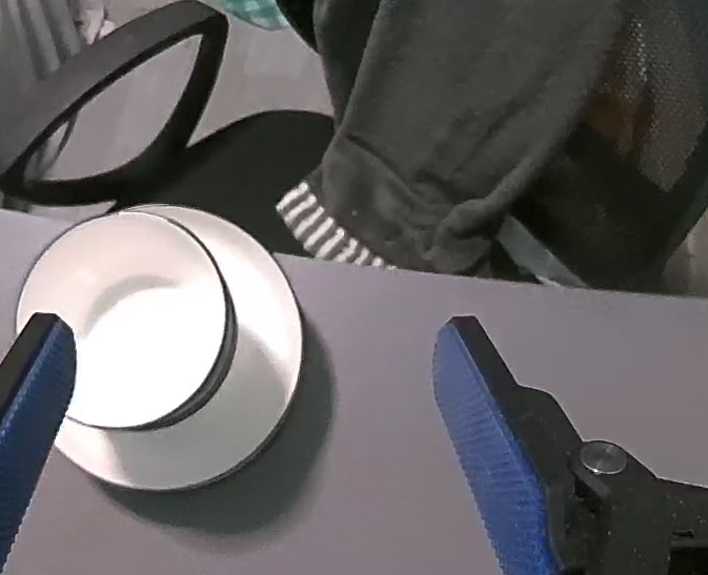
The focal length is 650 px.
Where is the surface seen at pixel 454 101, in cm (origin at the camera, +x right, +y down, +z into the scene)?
(8.5, -15.0, 51.4)

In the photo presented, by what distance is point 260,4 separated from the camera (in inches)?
50.09

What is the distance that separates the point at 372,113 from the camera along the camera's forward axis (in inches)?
23.30

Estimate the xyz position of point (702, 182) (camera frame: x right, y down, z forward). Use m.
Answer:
(0.226, -0.056, 0.371)

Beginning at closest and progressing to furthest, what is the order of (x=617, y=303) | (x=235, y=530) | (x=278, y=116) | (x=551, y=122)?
1. (x=235, y=530)
2. (x=617, y=303)
3. (x=551, y=122)
4. (x=278, y=116)

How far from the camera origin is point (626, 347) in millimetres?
403

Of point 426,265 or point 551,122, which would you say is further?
point 426,265

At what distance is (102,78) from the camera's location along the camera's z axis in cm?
52.8

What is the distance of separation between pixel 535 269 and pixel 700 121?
0.292m

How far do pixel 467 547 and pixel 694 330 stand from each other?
0.207m

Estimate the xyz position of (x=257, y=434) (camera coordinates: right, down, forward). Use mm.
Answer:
(-49, 79, 336)

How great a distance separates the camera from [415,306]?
1.344 ft

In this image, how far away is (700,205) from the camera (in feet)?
1.234

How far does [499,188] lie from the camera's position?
1.786ft

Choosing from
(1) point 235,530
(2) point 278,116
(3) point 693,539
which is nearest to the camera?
(3) point 693,539

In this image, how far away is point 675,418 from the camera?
0.388 meters

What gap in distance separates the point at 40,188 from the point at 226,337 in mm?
376

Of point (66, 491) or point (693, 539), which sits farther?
point (66, 491)

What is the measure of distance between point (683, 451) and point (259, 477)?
10.67 inches

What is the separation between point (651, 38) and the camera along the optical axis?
1.243 feet

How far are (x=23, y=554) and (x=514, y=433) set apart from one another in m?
0.376

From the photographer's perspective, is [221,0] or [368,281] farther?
[221,0]

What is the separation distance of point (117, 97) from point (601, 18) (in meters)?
1.071
